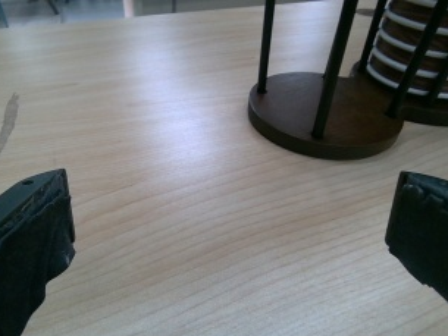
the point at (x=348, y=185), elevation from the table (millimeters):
0
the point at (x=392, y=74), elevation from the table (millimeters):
26
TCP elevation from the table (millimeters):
50
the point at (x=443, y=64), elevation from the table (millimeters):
43
